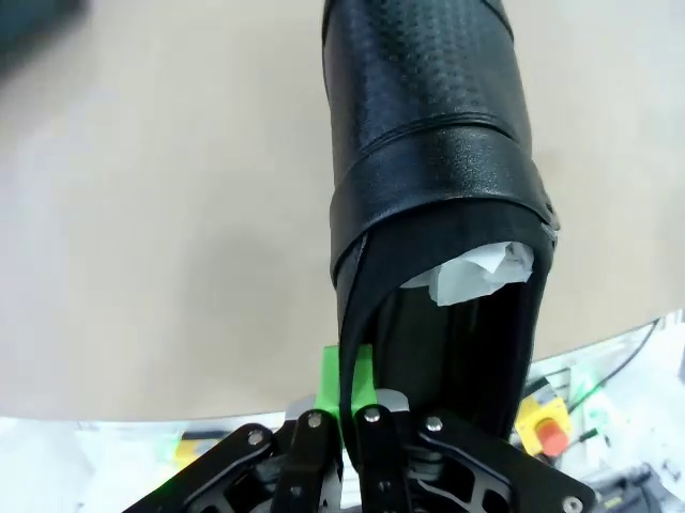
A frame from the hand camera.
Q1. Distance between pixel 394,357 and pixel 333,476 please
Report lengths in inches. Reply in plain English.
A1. The vector from pixel 394,357 to pixel 333,476 has a length of 3 inches.

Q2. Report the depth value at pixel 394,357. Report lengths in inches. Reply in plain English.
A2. The scene depth at pixel 394,357 is 6 inches.

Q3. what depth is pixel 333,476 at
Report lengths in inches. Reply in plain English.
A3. Measured from the camera, pixel 333,476 is 4 inches away.

